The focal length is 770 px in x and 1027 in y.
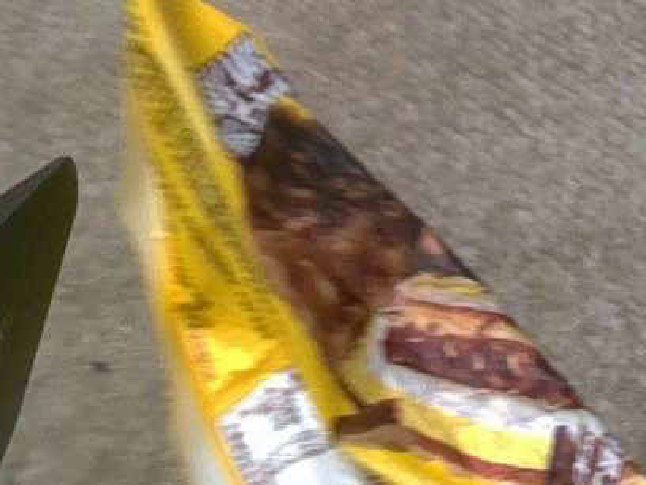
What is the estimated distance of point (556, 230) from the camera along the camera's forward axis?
220mm

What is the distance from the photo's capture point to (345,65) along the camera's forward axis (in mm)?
242

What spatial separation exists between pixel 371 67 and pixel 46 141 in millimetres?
105

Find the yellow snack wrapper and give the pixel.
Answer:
(350, 389)

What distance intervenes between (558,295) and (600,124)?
4.2 centimetres

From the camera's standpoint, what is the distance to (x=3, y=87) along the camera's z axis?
0.25m

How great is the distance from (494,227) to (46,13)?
15.8 cm

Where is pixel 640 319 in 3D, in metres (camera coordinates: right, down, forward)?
(0.087, 0.016, 0.213)

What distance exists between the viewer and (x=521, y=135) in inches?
8.99

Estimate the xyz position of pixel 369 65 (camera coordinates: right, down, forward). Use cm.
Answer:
(1.5, -4.1, 24.1)

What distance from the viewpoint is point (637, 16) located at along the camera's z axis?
235mm

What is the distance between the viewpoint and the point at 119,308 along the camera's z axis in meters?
0.23

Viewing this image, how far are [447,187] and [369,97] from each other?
0.03 meters

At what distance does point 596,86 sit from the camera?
229 millimetres

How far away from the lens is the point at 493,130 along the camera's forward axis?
0.755 ft
